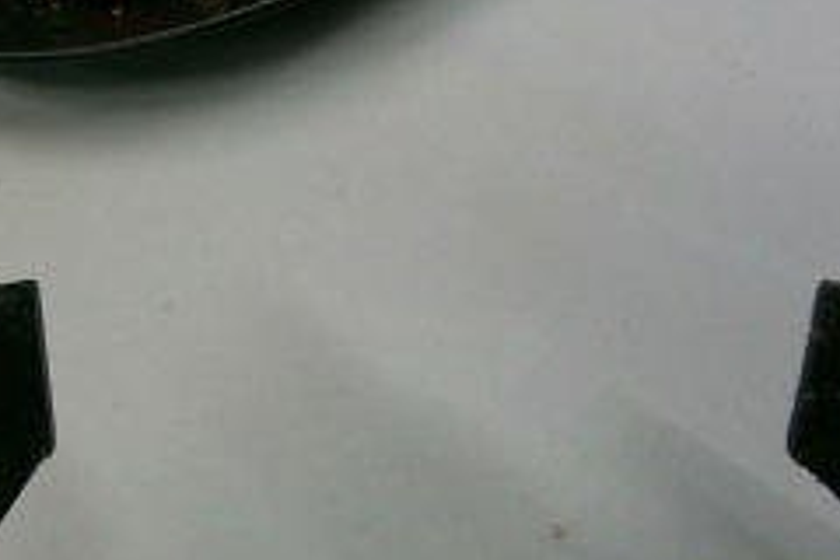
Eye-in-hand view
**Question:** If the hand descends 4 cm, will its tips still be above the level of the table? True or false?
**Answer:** False

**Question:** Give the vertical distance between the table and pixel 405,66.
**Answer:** 0.0 cm

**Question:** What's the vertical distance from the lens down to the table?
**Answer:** 12.3 cm

